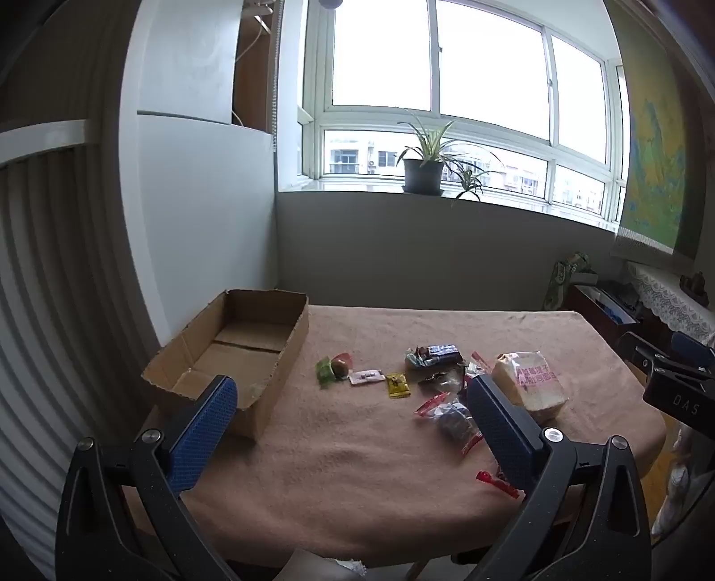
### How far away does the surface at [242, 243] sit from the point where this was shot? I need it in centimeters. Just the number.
63

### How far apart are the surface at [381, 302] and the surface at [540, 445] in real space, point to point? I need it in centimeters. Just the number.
95

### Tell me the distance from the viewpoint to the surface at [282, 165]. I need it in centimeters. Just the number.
86

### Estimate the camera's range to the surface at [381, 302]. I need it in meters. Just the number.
1.01

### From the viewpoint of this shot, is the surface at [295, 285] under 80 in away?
Yep

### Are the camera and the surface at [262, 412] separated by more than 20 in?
Nope

